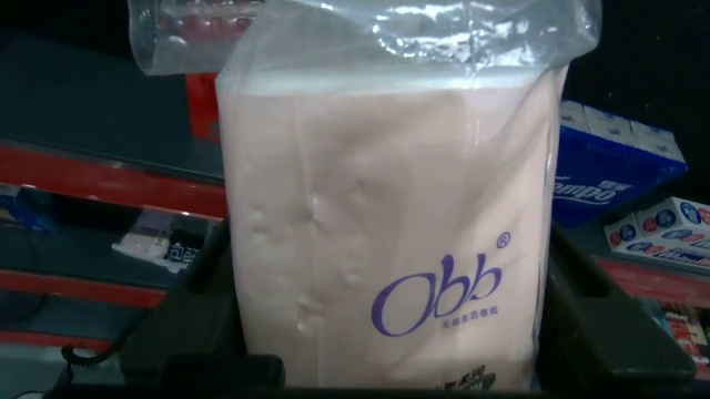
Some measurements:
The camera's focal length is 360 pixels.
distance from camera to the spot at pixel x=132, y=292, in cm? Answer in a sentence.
Measured from the camera, the spot at pixel x=132, y=292 is 69.1 cm away.
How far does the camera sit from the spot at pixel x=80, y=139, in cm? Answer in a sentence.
Along the camera's viewing axis, the spot at pixel x=80, y=139 is 34.9 cm out.
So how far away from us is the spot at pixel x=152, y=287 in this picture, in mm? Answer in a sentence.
From where the picture was taken, the spot at pixel x=152, y=287 is about 692 mm away.
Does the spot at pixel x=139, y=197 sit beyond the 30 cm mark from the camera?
yep
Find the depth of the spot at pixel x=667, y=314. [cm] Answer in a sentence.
From the lens, the spot at pixel x=667, y=314 is about 96.3 cm away.
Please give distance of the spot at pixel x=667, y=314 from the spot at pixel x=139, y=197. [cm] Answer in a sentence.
The actual distance between the spot at pixel x=667, y=314 and the spot at pixel x=139, y=197 is close to 124.9 cm.
